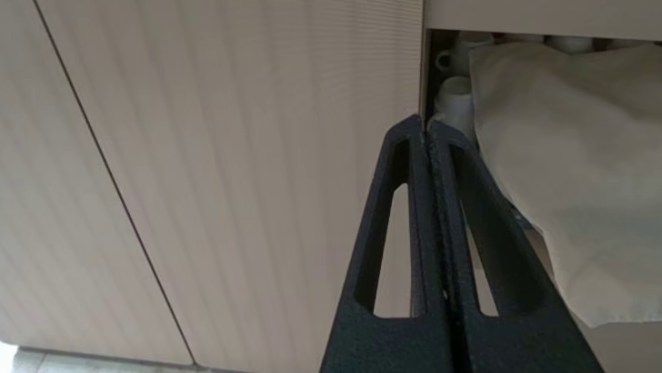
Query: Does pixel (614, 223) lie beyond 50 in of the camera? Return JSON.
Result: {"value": false}
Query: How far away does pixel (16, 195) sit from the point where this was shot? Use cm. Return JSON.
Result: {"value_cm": 89}
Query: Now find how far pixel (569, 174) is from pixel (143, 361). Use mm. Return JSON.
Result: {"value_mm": 917}
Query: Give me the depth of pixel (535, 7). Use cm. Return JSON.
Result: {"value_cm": 55}
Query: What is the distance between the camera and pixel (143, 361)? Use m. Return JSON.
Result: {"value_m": 1.25}
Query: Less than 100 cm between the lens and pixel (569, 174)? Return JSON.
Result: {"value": true}
